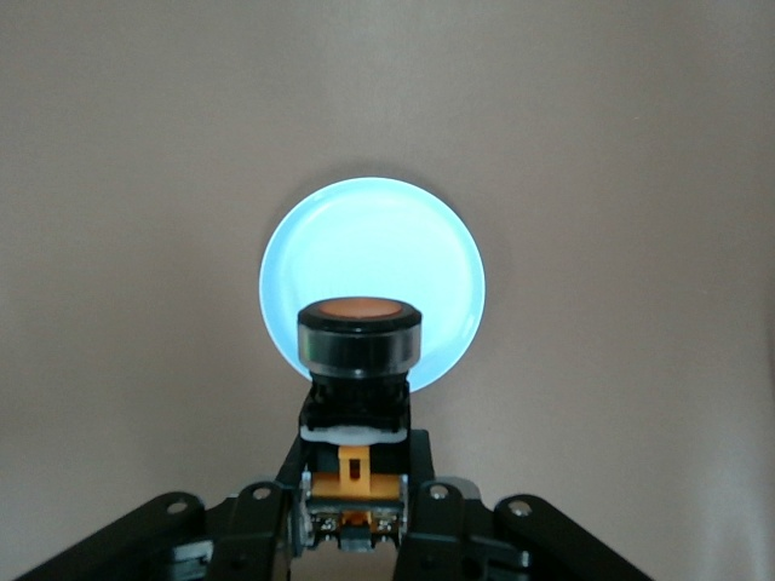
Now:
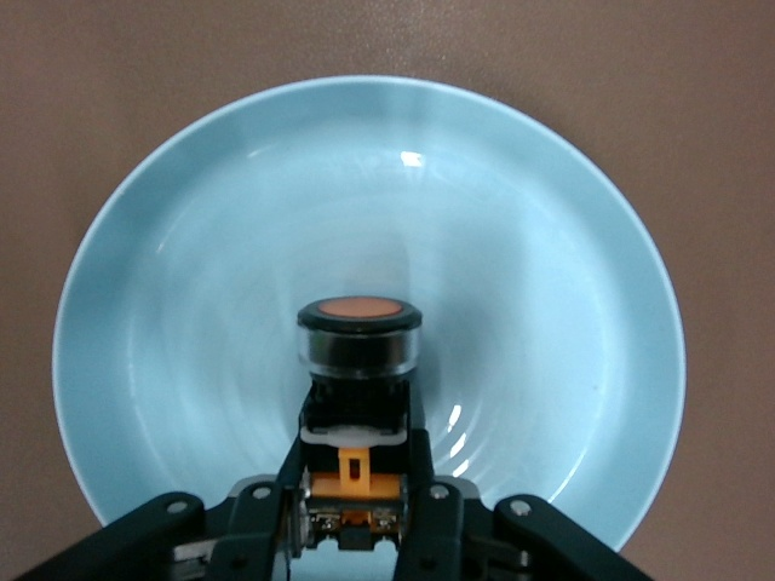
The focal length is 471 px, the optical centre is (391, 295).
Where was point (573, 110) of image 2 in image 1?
[437, 179]
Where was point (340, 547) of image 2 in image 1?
moved
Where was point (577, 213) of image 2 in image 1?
[440, 215]
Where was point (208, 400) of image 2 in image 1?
[310, 298]
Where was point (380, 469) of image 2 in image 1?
moved
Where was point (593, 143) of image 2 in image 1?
[446, 189]
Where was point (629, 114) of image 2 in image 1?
[458, 178]
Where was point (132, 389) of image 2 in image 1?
[281, 295]
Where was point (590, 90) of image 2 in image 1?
[442, 171]
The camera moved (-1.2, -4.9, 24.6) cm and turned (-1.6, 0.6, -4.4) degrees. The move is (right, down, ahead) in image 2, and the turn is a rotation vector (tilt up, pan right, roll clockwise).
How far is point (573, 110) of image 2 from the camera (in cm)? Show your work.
In image 1: (437, 179)
Lens distortion: small
Without the rotation = (437, 179) rotated by (1.6, -0.6, 4.4) degrees = (442, 169)
Disparity in x = 442 − 573 = -131 px
Pixels from centre = 442 − 391 = 51 px
Depth = (focal length × move right − pixels from centre × move ahead) / disparity = (471 × (-1.2) − 51 × 24.6) / (-131) = (-565.2 − 1254.6) / (-131) = -1819.8 / (-131) = 13.9 cm
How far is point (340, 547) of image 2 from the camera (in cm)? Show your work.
In image 1: it moved, so can't triangulate
Estimated depth ≈ 13.0 cm
